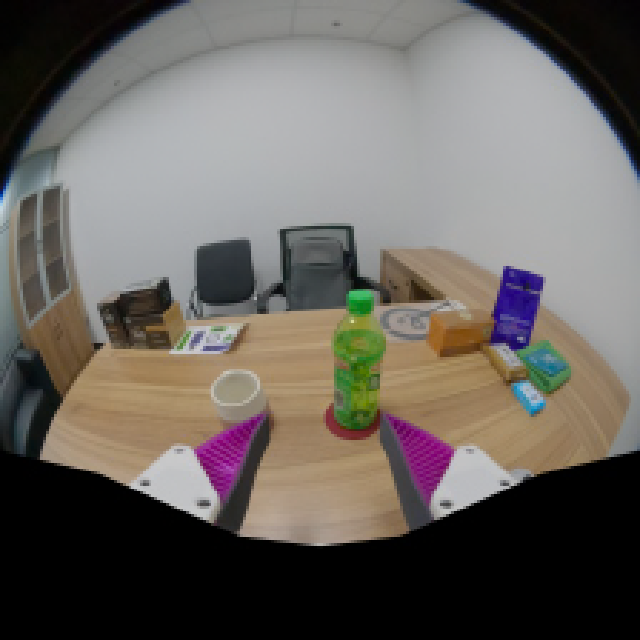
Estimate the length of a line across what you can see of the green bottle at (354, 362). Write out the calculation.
Real size: about 5.6 cm
Endpoints: (336, 361), (382, 365)
Size in the image = sqrt((382 - 336)^2 + (365 - 361)^2) = 46 px
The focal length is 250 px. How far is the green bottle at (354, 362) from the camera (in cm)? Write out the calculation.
Depth = focal length * real size / size in the image = 250 * 5.6 / 46 = 30.4 cm
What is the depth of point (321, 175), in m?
1.42
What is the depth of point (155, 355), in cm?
51.4
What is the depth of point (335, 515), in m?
0.22
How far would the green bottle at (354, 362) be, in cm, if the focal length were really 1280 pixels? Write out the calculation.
Depth = focal length * real size / size in the image = 1280 * 5.6 / 46 = 155.8 cm
